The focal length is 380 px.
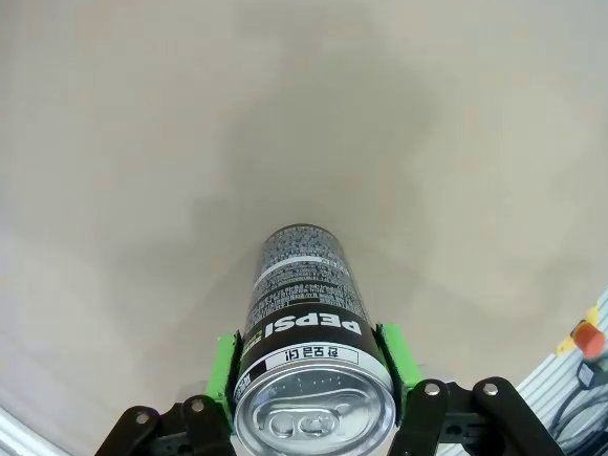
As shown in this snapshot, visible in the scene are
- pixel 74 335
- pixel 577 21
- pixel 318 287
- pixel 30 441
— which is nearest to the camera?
pixel 318 287

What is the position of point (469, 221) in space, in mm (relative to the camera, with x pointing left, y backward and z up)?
(-119, -255, 5)

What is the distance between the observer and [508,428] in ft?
0.268

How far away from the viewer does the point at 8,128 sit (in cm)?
21.5

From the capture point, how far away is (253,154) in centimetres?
23.4

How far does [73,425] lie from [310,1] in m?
0.435

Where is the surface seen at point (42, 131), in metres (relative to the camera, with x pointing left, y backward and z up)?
(0.185, -0.219, 0.070)

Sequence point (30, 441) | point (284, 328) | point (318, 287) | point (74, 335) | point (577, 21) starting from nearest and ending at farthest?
point (284, 328)
point (318, 287)
point (577, 21)
point (74, 335)
point (30, 441)

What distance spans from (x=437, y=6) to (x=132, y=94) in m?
0.204

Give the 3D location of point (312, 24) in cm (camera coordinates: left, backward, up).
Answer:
(-0.6, -21.0, 12.5)

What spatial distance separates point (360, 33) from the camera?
21.2cm

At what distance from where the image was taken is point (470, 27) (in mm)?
212

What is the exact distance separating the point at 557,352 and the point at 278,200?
432mm

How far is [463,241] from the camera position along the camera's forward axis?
0.260 metres

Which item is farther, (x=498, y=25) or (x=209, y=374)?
(x=209, y=374)

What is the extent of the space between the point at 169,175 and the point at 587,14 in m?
0.342

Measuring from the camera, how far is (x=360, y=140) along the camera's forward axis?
234 millimetres

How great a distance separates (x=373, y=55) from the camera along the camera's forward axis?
0.712 feet

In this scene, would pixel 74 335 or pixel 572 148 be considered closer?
pixel 572 148

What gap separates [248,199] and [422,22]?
0.162 meters

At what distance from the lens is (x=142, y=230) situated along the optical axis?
0.246 metres

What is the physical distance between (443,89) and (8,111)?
309mm
